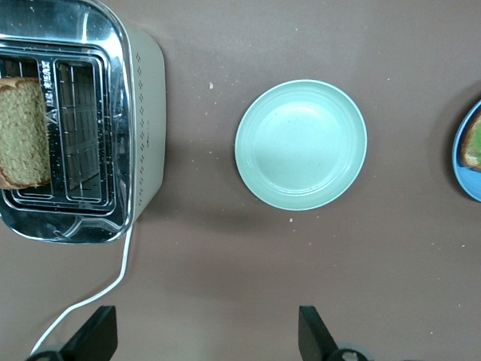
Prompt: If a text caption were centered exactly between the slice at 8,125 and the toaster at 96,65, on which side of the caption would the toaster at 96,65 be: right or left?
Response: Right.

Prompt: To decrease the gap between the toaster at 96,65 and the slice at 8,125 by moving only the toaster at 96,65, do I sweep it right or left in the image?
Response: Left.

